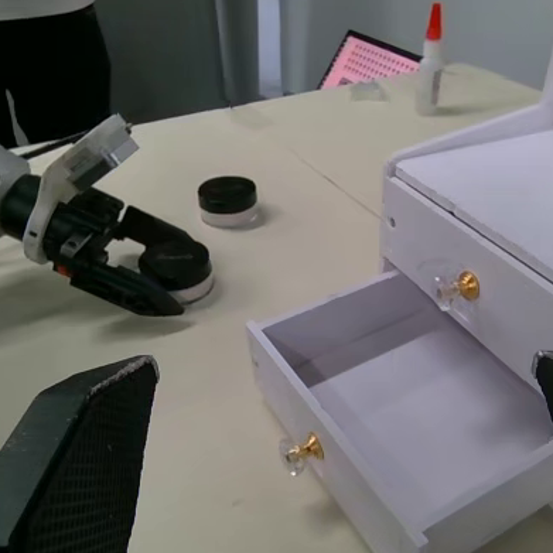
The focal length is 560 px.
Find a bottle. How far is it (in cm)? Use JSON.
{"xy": [432, 64], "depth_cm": 69.4}
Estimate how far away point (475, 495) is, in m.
0.22
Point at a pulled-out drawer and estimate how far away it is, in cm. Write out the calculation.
Pixel: (434, 440)
Opposite edges: (309, 308), (502, 531)
Size in the image = √((502 - 309)² + (531 - 308)²) = 295 px
Physical size ≈ 14.7 cm
Distance from the camera = focal length · physical size / size in the image = 560 · 14.7 / 295 = 27.9 cm
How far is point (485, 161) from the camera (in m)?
0.30
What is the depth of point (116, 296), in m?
0.38
